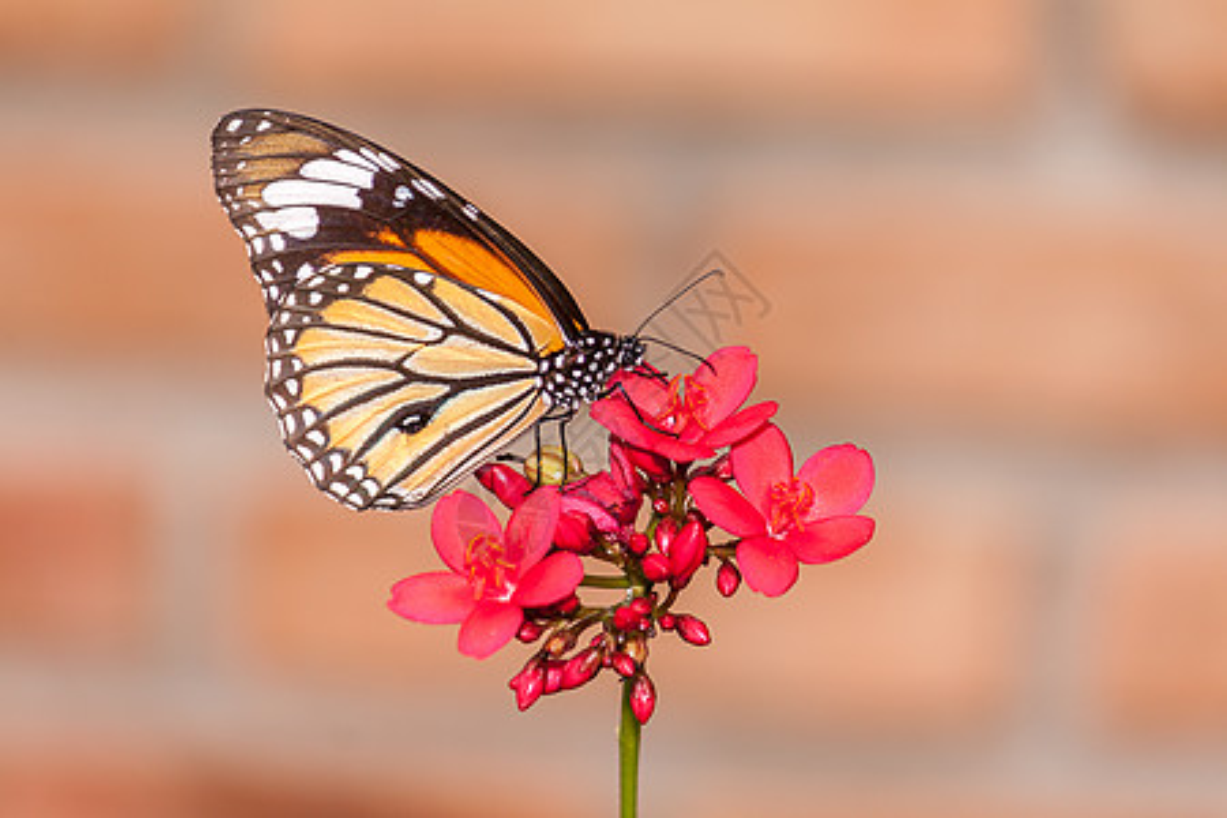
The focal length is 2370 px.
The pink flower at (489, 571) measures 0.020 meters across.
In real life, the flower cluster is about 0.052 meters long.
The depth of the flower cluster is 0.264 meters.
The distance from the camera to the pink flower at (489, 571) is 0.262 meters.
